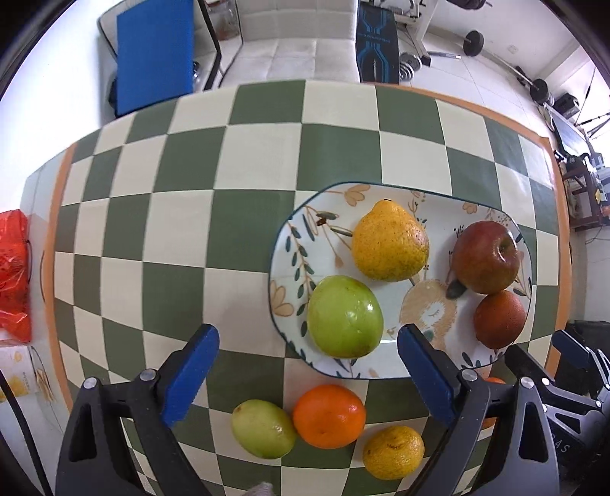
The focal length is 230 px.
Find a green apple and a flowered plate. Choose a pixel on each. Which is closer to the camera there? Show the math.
Green apple: pixel (345, 317), depth ≈ 14.1 cm
Flowered plate: pixel (294, 237), depth ≈ 17.9 cm
Depths: 14.1 < 17.9
Answer: green apple
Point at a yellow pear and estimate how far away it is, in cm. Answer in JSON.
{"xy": [389, 242], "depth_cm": 14.1}
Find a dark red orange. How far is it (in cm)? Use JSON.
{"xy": [500, 319], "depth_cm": 13.9}
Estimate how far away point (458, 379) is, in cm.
6.4
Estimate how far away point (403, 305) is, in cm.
18.9
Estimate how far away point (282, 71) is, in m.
0.526
